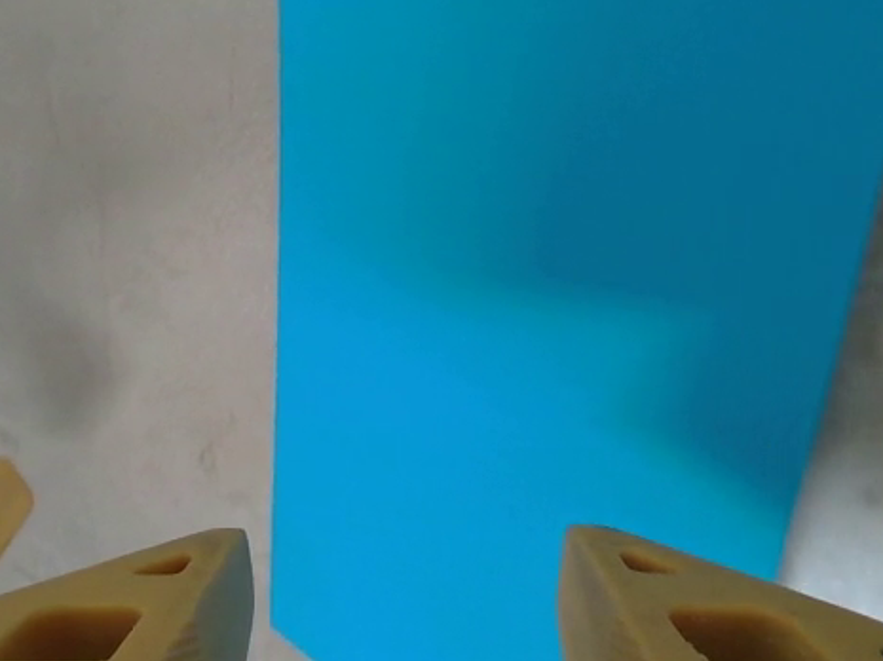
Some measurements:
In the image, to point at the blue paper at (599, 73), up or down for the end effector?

up

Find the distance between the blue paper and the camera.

4.3 in

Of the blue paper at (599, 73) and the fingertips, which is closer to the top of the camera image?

the blue paper at (599, 73)

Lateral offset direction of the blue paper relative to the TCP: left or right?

right

